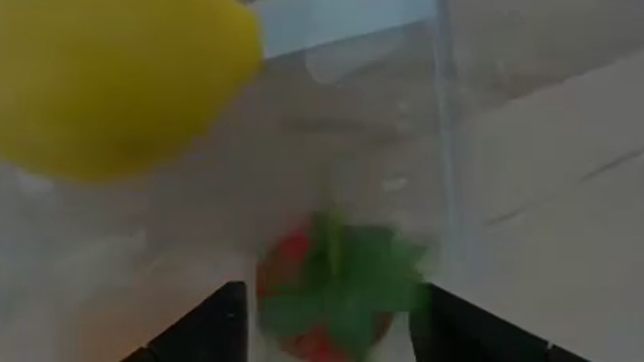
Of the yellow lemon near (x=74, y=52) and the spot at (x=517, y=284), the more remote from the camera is the spot at (x=517, y=284).
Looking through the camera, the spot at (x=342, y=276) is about 123 mm away.
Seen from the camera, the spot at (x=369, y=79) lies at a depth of 122 mm.
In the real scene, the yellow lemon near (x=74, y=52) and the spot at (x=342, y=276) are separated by 77 mm, point to point.
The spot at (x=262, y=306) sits 130 mm from the camera.
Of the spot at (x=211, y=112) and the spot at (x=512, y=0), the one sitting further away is the spot at (x=512, y=0).
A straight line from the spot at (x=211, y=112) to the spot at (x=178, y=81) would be 9 mm long.
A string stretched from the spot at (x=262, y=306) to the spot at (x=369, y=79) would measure 62 mm.
